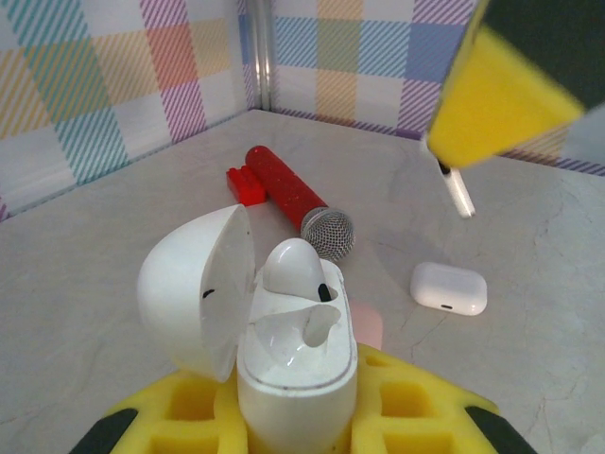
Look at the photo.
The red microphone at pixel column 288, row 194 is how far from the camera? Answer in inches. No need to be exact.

I'd say 16 inches.

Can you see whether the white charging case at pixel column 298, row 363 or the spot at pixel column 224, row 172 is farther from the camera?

The farther one is the spot at pixel column 224, row 172.

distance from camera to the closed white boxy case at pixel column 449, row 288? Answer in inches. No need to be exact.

The closed white boxy case at pixel column 449, row 288 sits about 12 inches away.

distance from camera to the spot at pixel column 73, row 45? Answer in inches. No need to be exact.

The camera is 18 inches from the spot at pixel column 73, row 45.

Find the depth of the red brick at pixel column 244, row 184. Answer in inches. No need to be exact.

It's roughly 17 inches from the lens.

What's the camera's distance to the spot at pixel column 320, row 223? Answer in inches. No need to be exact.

Looks like 13 inches.

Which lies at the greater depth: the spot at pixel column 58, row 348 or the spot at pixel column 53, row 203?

My answer is the spot at pixel column 53, row 203.

